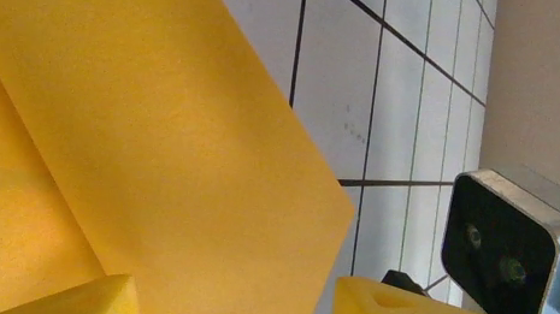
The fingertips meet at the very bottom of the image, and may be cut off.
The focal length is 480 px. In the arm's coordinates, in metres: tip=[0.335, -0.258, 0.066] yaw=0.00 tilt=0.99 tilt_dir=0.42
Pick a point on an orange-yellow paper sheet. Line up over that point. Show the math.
Orange-yellow paper sheet: at (198, 189)
Going straight down, the gripper lands at: (143, 268)
Error right in the picture ≈ 0.005 m
Error up in the picture ≈ 0.019 m
Picture right, in the arm's axes = (cos(yaw), sin(yaw)) = (cos(0.00), sin(0.00)) = (1.000, 0.000)
Picture up, in the arm's axes = (-sin(yaw), cos(yaw)) = (0.000, 1.000)
Move = error right × picture right + error up × picture up = 0.005 × (1.000, 0.000) + 0.019 × (0.000, 1.000) = (0.005, 0.019) m
New position = tip + move = (0.335, -0.258) + (0.005, 0.019) = (0.340, -0.239) m
Distance to move = √(0.005² + 0.019²) = 0.01965 m
Already lined up (within 0.02 m)? 0.01965 < 0.02, so yes
